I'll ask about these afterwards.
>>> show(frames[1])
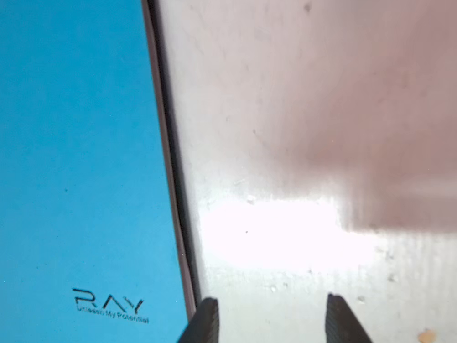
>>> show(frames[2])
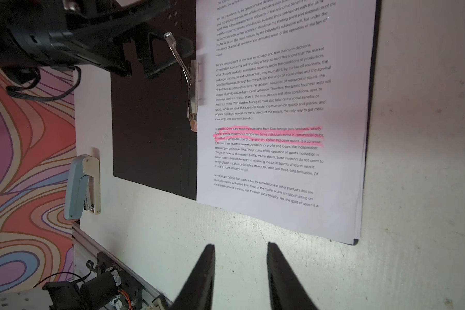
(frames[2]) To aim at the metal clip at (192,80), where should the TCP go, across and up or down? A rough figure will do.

left by 7 centimeters, up by 6 centimeters

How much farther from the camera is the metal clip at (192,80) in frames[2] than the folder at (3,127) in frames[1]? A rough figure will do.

14 centimeters

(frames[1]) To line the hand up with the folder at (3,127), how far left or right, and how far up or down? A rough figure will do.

left by 12 centimeters, up by 3 centimeters

